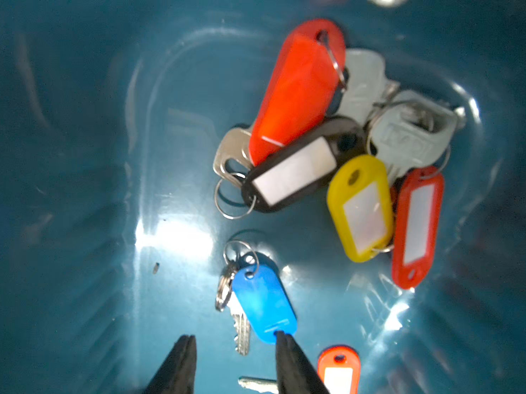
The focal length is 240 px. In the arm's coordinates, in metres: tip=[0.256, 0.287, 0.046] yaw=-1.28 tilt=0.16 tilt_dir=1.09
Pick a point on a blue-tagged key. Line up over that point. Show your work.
Blue-tagged key: pixel (264, 303)
Where the gripper would land: (243, 305)
Gap right in the image ≈ 0.010 m
Gap up in the image ≈ 0.002 m
Image right, in the arm's axes = (cos(yaw), sin(yaw)) = (cos(-1.28), sin(-1.28)) = (0.287, -0.958)
Image up, in the arm's axes = (-sin(yaw), cos(yaw)) = (0.958, 0.287)
Move = gap right × image right + gap up × image up = 0.010 × (0.287, -0.958) + 0.002 × (0.958, 0.287) = (0.005, -0.009) m
Target = tip + move = (0.256, 0.287) + (0.005, -0.009) = (0.261, 0.278) m
Length of the move = √(0.005² + (-0.009)²) = 0.010 m
Lined up to begin with (within 0.02 m)? 0.010 < 0.02, so yes
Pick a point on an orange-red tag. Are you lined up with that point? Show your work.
Orange-red tag: pixel (339, 379)
Where the gripper would land: (243, 305)
Gap right in the image ≈ 0.053 m
Gap up in the image ≈ -0.043 m
Image right, in the arm's axes = (cos(yaw), sin(yaw)) = (cos(-1.28), sin(-1.28)) = (0.287, -0.958)
Image up, in the arm's axes = (-sin(yaw), cos(yaw)) = (0.958, 0.287)
Move = gap right × image right + gap up × image up = 0.053 × (0.287, -0.958) + (-0.043) × (0.958, 0.287) = (-0.026, -0.063) m
Target = tip + move = (0.256, 0.287) + (-0.026, -0.063) = (0.230, 0.224) m
Length of the move = √((-0.026)² + (-0.063)²) = 0.068 m
Lined up (within 0.02 m)? 0.068 ≥ 0.02, so no
